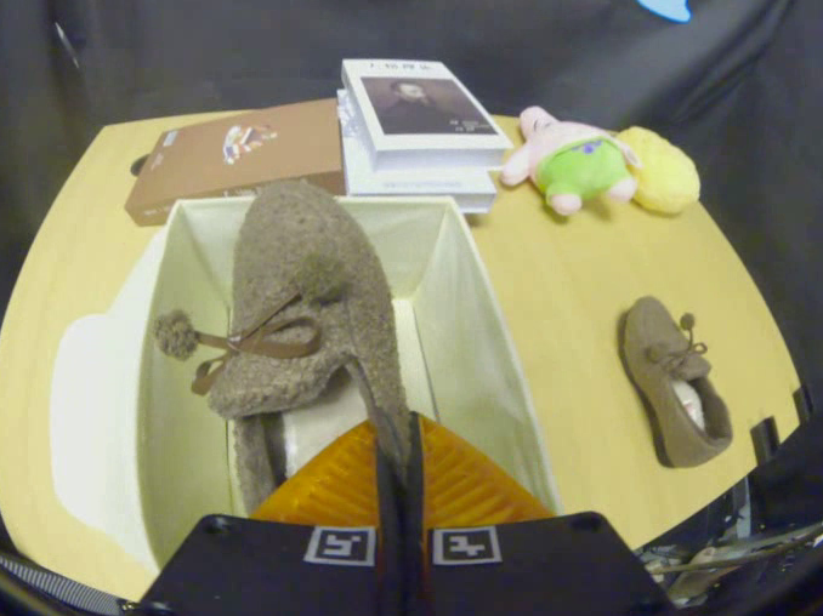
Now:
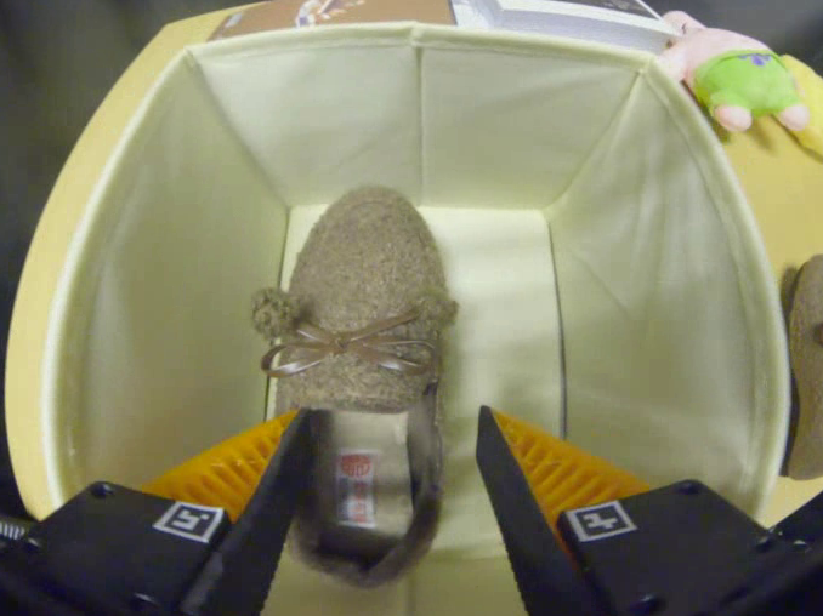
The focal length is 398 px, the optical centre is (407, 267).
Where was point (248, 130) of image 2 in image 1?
[208, 253]
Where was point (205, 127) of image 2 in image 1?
[187, 253]
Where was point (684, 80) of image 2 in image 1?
[525, 180]
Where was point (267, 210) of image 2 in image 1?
[216, 306]
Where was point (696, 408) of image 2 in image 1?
[494, 399]
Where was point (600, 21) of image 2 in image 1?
[448, 149]
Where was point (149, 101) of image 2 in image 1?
[164, 238]
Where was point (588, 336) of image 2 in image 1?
[440, 377]
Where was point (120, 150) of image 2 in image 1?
[154, 269]
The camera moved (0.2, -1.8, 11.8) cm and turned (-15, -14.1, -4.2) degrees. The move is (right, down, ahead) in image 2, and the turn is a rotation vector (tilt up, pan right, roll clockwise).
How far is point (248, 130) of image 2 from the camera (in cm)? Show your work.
Same point in image 1: (208, 253)
Lens distortion: too large to triangulate
Depth by eye ≈ 17.9 cm
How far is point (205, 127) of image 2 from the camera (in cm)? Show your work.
Same point in image 1: (187, 253)
Lens distortion: too large to triangulate
Depth by eye ≈ 15.1 cm
